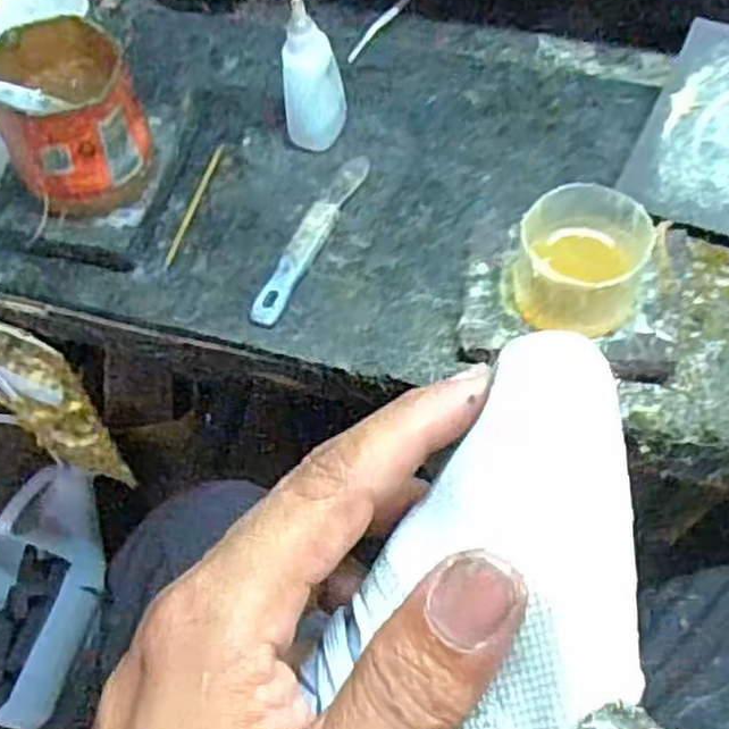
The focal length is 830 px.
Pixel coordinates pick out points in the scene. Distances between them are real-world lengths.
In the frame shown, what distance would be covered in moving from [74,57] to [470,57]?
25.3 cm

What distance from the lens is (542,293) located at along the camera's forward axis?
17.21 inches

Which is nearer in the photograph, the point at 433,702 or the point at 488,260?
the point at 433,702

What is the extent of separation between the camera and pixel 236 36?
611 mm

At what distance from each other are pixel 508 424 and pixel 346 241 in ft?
1.15

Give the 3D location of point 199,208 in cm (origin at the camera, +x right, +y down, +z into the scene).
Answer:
(-10.3, -9.6, 53.6)

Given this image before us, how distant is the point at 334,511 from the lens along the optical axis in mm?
171

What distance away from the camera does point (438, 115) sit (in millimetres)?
558

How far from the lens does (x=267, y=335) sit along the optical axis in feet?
1.58

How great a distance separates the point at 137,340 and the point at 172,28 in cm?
24.1

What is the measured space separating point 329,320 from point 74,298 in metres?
0.16

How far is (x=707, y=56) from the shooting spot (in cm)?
50.0

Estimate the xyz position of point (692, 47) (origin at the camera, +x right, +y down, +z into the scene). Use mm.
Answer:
(192, -183, 506)

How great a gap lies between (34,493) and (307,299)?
51.7cm

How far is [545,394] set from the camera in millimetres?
183

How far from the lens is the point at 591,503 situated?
0.17 meters

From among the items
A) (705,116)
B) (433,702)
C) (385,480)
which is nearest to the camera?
(433,702)

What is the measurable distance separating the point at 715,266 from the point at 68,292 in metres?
0.38

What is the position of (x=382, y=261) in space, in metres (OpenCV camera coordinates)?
(0.011, -0.061, 0.511)

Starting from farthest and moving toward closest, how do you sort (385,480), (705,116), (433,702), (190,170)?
(190,170)
(705,116)
(385,480)
(433,702)

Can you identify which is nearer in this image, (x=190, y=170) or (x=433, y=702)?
(x=433, y=702)

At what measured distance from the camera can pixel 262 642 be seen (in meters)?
0.16

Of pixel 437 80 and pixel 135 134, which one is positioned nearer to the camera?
pixel 135 134
